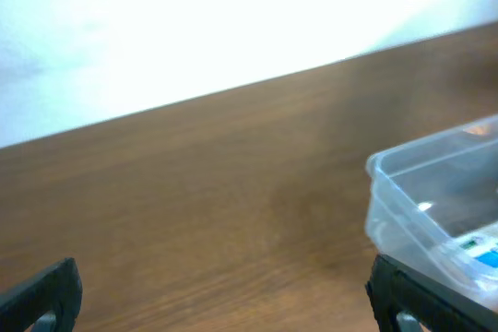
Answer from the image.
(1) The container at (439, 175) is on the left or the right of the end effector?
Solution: right
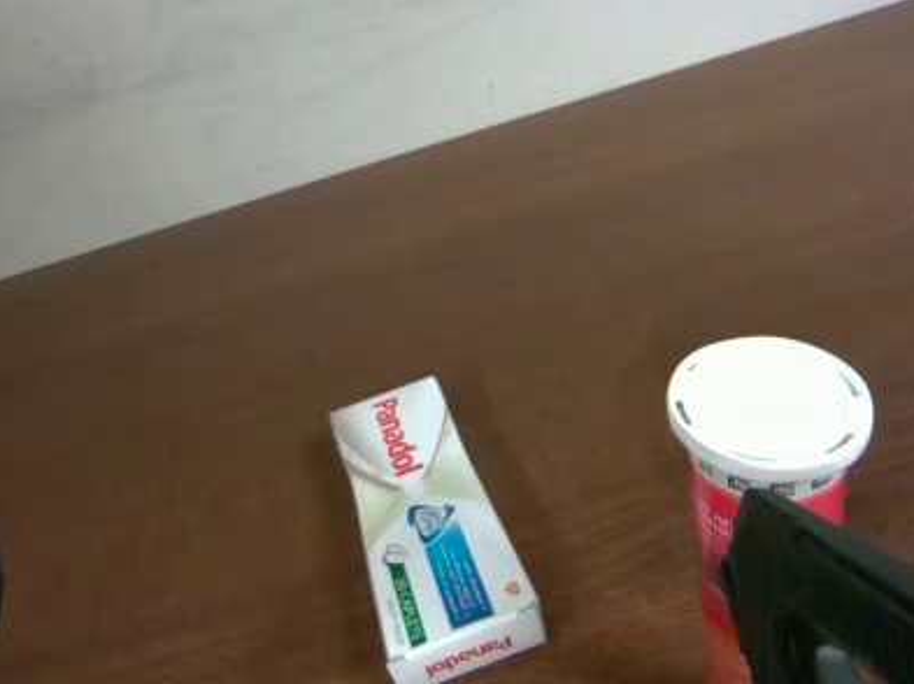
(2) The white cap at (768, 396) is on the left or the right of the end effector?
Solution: right
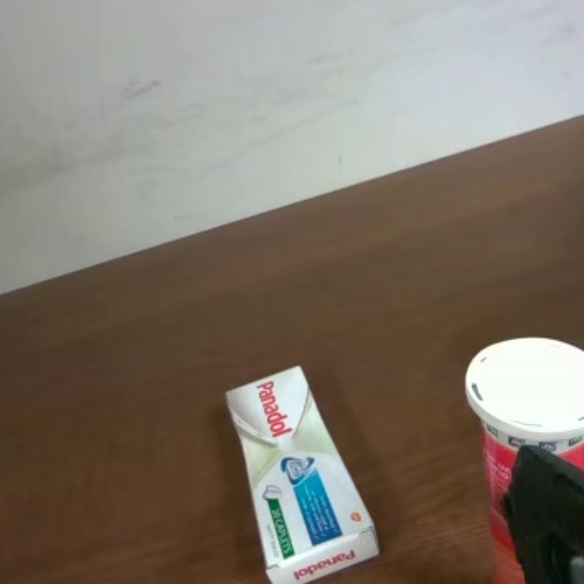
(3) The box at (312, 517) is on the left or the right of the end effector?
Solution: right
